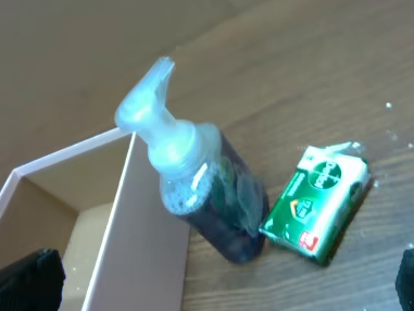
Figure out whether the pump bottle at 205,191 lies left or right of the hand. left
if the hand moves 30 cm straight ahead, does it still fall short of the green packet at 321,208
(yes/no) No
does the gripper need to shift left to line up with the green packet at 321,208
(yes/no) No
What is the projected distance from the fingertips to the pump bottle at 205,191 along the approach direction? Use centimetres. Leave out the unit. 13.5
